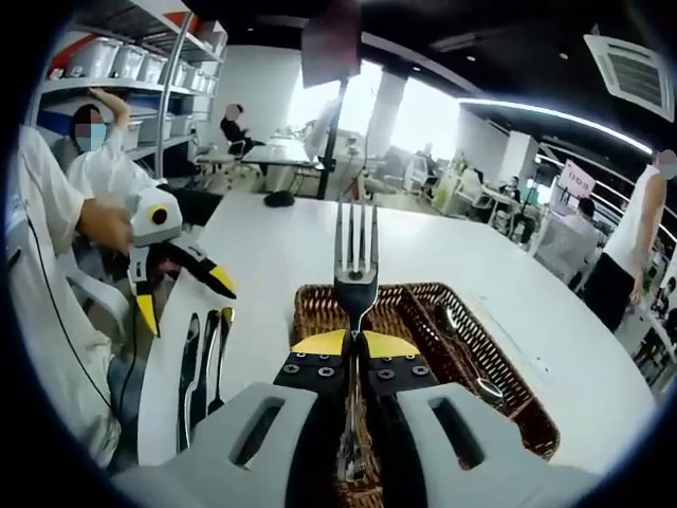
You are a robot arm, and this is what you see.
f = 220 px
Seen from the camera, the fork @ (357, 291) lies at a depth of 12.3 centimeters.
The estimated distance from the fork @ (357, 291) to the spoon @ (489, 389) is 23.8 centimeters.
The segment joining the spot at (402, 204) and the spot at (394, 285) has a length of 313.1 centimeters.
From the viewpoint of this photo, the spot at (394, 285) is 32.2 centimeters away.
